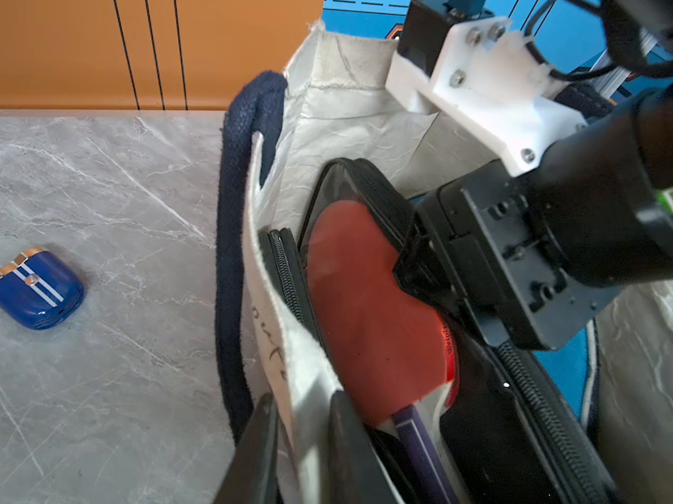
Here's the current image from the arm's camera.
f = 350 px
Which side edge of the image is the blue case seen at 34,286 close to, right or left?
Left
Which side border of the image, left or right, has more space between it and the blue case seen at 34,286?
Right
